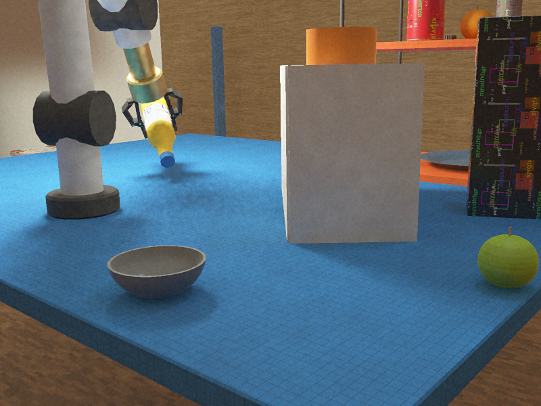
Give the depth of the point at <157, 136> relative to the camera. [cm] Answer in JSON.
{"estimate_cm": 125.2}
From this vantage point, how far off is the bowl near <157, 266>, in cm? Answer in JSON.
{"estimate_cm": 66.8}
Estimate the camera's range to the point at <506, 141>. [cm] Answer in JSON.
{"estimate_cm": 88.0}
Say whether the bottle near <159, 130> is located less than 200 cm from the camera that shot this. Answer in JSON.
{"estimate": true}
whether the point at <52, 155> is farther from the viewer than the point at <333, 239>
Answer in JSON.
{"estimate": true}
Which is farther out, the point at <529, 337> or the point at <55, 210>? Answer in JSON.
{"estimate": "point at <529, 337>"}
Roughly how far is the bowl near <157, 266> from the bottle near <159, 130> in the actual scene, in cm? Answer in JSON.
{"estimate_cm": 64.2}
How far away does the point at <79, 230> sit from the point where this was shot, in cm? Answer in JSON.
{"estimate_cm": 87.6}
